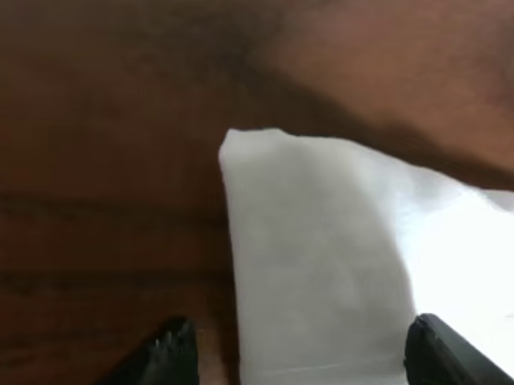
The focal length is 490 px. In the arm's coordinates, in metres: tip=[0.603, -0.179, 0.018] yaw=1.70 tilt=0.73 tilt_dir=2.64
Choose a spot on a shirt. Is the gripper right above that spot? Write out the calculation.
Shirt: pixel (315, 243)
Going straight down, the gripper lands at: (257, 321)
Error right in the image ≈ 0.013 m
Error up in the image ≈ 0.017 m
Image right, in the arm's axes = (cos(yaw), sin(yaw)) = (cos(1.70), sin(1.70)) = (-0.129, 0.992)
Image up, in the arm's axes = (-sin(yaw), cos(yaw)) = (-0.992, -0.129)
Move = error right * image right + error up * image up = 0.013 * (-0.129, 0.992) + 0.017 * (-0.992, -0.129) = (-0.019, 0.011) m
New position = tip + move = (0.603, -0.179) + (-0.019, 0.011) = (0.584, -0.168) m
Length of the move = sqrt((-0.019)^2 + 0.011^2) = 0.022 m
Lined up (within 0.02 m)? 0.022 >= 0.02, so no
